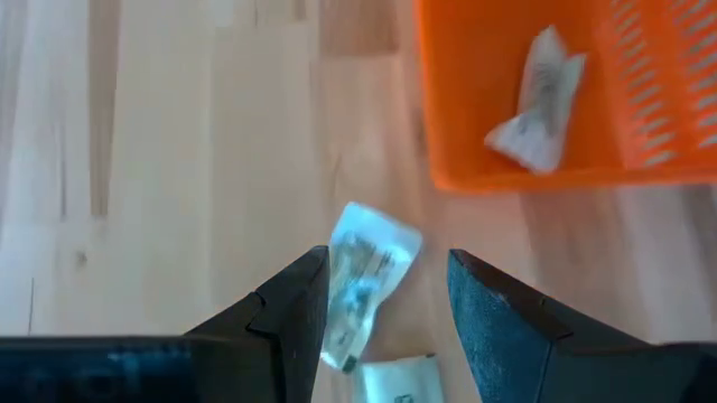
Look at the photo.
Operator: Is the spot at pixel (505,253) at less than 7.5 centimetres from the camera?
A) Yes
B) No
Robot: B
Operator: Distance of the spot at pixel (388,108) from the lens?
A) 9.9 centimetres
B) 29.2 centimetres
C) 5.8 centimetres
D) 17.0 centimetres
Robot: D
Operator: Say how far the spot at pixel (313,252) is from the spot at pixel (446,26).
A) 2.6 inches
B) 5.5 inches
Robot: B
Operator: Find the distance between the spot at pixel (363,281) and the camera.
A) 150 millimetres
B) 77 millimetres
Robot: A
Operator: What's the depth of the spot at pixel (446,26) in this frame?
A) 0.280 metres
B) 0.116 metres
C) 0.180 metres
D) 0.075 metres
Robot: C
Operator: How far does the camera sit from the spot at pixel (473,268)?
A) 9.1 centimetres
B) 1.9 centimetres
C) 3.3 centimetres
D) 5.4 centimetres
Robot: A
